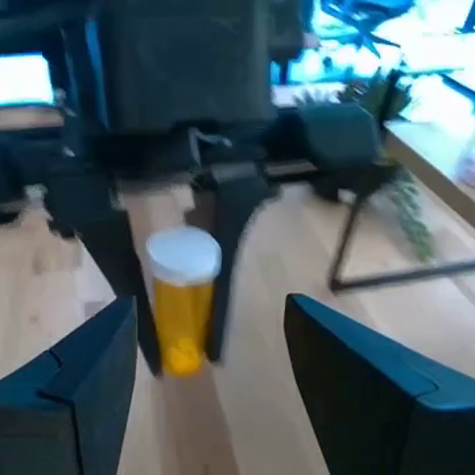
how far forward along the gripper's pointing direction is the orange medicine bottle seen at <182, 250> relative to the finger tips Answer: 53 mm ahead.
